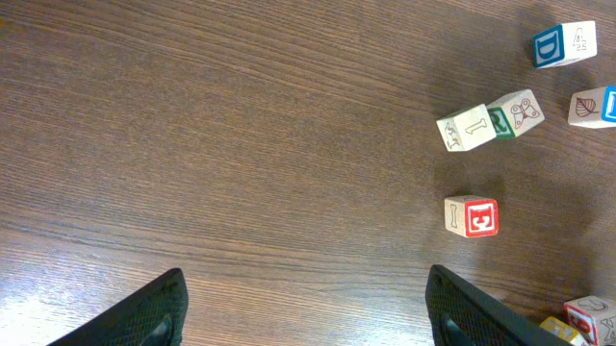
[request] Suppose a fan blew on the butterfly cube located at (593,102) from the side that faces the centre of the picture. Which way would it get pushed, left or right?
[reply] right
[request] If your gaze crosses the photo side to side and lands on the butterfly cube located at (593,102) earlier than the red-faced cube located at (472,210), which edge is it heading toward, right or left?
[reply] left
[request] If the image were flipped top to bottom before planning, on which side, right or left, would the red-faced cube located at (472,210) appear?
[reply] right
